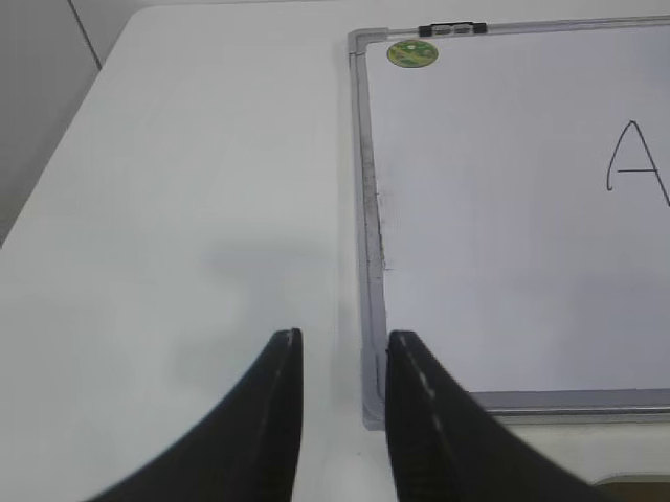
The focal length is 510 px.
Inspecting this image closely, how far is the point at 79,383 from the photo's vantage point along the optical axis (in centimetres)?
35.1

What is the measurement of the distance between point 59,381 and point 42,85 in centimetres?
38.3

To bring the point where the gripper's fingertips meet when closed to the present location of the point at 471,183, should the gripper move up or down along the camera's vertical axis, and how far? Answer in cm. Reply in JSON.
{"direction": "up", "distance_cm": 7.9}

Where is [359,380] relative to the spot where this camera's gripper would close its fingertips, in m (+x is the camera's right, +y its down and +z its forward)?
(0.014, 0.061, 0.219)

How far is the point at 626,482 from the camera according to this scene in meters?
0.293

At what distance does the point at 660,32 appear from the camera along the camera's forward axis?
56.4 cm

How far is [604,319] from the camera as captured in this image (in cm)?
35.4

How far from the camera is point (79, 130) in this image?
525mm

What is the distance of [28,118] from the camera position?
0.574 metres

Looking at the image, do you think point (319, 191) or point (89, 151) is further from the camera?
point (89, 151)

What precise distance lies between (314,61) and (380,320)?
0.335m

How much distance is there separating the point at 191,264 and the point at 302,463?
178mm

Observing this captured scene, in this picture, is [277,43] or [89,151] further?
[277,43]

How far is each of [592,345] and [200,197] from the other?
32.7 cm

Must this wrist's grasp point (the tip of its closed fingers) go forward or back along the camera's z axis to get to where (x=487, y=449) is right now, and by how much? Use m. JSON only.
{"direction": "back", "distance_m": 0.047}

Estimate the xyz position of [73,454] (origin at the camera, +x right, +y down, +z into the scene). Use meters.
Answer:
(-0.161, 0.136, 0.321)

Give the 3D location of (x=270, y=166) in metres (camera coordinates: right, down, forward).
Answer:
(-0.059, -0.062, 0.473)

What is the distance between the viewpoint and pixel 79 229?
439 mm

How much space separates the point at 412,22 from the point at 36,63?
428mm

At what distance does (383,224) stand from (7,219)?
0.382 metres

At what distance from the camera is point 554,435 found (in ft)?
1.020

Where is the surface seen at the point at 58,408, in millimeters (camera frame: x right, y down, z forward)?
(-181, 114, 341)

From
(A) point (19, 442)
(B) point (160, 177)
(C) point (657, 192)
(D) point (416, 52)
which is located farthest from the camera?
(D) point (416, 52)

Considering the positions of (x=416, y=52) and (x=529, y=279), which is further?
(x=416, y=52)

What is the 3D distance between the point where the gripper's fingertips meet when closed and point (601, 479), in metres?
0.251

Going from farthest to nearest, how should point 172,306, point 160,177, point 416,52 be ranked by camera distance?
point 416,52 > point 160,177 > point 172,306

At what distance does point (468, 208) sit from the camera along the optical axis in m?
0.425
